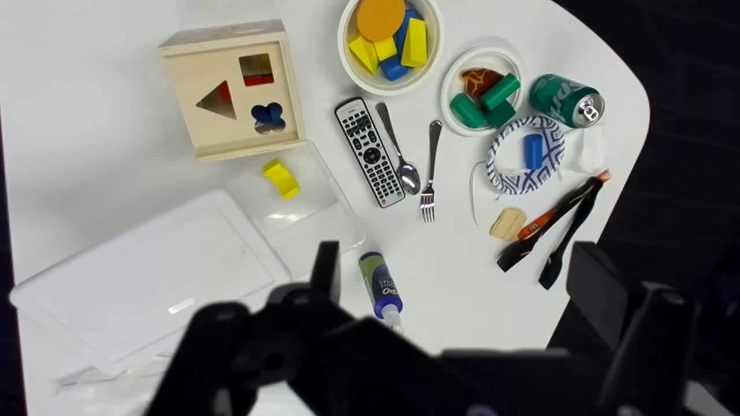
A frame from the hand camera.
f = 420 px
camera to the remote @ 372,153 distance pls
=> 710 mm
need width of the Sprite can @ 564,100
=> 65 mm
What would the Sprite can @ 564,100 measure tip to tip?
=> 125 mm
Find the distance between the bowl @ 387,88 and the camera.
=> 625 mm
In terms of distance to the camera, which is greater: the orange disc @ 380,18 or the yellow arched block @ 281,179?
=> The yellow arched block
